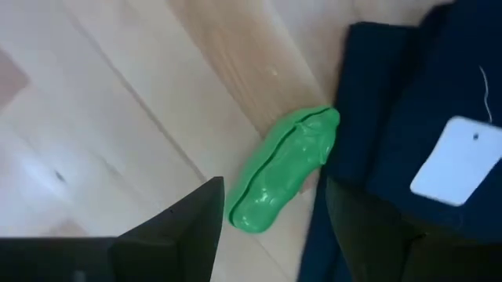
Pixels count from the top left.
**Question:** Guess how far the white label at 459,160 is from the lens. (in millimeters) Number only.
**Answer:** 148

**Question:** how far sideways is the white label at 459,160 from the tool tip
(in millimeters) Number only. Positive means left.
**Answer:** -110

